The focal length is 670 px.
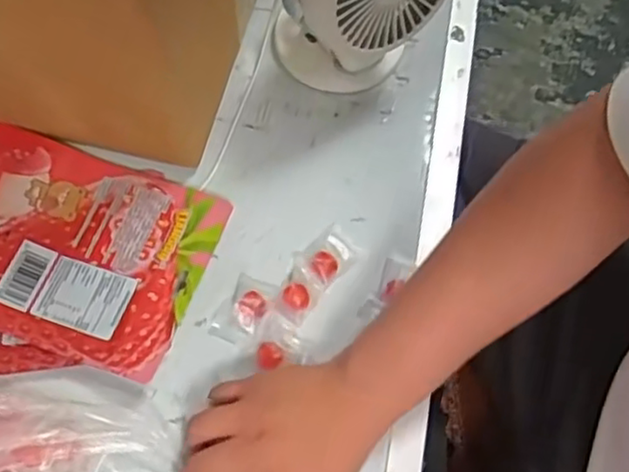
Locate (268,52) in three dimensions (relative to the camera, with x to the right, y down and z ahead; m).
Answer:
(-0.040, -0.161, 0.589)

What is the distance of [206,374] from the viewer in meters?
0.502

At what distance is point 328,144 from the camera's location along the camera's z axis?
0.575 metres

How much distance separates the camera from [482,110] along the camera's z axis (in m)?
1.332

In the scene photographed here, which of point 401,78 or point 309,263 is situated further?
point 401,78

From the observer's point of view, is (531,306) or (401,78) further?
(401,78)

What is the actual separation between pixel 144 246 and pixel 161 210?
0.110 feet

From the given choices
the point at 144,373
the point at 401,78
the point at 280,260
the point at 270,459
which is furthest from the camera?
the point at 401,78

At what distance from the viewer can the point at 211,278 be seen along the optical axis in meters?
0.527

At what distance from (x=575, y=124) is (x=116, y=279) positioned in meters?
0.341

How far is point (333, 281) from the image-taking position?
0.521 metres

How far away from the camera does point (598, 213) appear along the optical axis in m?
0.408

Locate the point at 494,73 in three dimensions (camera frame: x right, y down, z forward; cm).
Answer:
(36.5, -33.0, 136.5)

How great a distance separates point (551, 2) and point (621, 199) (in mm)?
1184

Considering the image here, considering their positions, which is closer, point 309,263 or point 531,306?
point 531,306

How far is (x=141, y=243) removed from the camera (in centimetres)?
52.0

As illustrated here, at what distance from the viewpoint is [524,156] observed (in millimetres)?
426

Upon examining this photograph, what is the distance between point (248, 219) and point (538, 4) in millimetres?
1144

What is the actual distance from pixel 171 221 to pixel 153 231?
0.015 meters

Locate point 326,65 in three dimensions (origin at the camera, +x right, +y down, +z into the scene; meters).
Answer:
(0.010, -0.148, 0.584)

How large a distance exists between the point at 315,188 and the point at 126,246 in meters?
0.158

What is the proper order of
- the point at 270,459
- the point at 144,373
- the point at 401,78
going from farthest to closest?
the point at 401,78 > the point at 144,373 > the point at 270,459

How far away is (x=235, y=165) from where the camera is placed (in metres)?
0.563
